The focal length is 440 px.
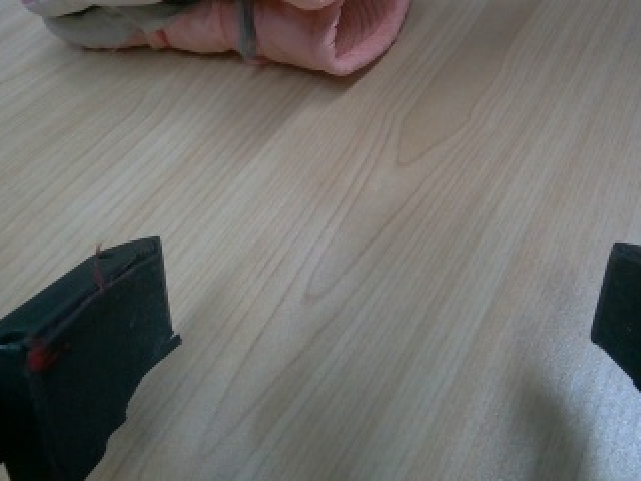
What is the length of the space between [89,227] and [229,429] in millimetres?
98

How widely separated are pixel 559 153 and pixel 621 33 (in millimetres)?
75

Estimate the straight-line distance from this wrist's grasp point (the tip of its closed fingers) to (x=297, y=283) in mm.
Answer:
33

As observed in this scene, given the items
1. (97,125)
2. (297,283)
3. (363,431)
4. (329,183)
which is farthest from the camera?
(97,125)

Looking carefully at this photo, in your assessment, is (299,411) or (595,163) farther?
(595,163)

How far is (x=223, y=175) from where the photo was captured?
0.557 ft

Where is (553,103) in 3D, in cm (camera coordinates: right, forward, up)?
(8.7, 15.8, 5.1)

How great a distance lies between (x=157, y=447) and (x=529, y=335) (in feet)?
0.340

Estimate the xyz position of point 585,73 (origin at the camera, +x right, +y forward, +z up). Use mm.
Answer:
(103, 164, 65)

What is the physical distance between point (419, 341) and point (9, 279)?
14.6cm

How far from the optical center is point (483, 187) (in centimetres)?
14.3

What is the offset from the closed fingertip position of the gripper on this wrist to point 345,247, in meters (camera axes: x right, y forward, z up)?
(-0.007, 0.027, 0.005)

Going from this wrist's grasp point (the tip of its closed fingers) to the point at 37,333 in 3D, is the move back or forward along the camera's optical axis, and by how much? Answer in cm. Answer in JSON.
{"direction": "back", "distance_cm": 5.5}

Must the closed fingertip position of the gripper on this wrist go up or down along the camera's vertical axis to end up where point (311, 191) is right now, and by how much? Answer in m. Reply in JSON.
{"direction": "up", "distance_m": 0.025}

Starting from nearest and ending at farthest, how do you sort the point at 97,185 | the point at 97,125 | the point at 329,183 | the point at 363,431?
the point at 363,431, the point at 329,183, the point at 97,185, the point at 97,125

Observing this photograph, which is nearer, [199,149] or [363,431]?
[363,431]

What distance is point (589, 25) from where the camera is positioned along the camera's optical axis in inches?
7.04

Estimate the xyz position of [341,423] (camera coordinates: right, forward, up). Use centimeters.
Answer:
(0.5, 11.1, -4.7)

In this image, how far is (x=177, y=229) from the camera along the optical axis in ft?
0.520

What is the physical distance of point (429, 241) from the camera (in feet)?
0.444

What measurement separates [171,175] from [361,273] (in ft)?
0.297

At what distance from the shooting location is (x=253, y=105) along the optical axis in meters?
0.191

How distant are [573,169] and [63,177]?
7.80 inches

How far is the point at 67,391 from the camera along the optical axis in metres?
0.063

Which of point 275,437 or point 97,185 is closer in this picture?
point 275,437

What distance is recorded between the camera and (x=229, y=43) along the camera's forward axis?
19.7 centimetres

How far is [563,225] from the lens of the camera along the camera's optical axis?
129 millimetres
